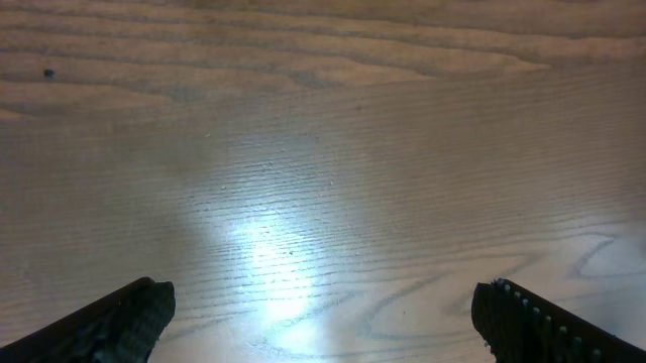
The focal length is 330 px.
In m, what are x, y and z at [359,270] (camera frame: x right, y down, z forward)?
(0.030, 0.078, 0.289)

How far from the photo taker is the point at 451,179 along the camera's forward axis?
0.913 feet

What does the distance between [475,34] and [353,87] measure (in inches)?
3.95

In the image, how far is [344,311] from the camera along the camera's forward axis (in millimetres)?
301

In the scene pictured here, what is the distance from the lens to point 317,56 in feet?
0.737

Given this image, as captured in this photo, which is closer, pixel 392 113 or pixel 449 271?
pixel 392 113

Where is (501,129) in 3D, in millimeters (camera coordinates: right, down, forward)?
(147, -44, 272)

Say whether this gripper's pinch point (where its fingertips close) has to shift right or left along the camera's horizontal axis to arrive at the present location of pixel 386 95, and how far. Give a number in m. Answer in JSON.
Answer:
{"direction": "right", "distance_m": 0.046}

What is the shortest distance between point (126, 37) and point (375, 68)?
0.531ft

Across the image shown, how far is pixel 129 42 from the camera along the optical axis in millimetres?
199

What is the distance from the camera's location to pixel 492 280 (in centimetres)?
32.6

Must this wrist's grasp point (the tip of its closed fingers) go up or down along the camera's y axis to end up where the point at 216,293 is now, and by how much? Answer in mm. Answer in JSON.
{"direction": "down", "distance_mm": 58}

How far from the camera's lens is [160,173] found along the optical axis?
0.228 metres

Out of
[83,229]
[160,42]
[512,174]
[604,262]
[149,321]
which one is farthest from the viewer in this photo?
[604,262]

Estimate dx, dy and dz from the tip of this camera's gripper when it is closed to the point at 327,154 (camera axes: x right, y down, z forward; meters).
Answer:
(0.003, -0.055, 0.153)

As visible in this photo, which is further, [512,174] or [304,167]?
[512,174]

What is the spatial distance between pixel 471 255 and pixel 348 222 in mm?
131

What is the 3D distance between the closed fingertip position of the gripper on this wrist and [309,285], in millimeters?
197

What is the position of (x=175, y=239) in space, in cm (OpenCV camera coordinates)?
(-11.3, 4.3, 24.6)

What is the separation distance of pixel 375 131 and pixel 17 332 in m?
0.308

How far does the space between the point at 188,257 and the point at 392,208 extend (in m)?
0.167

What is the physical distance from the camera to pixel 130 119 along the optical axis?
0.699 feet

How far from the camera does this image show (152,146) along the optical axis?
0.221 metres

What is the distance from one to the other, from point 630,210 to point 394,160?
0.896ft

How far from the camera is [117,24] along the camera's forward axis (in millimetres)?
195

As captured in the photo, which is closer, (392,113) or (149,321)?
(149,321)

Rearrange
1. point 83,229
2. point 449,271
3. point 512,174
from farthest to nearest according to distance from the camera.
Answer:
point 449,271
point 512,174
point 83,229
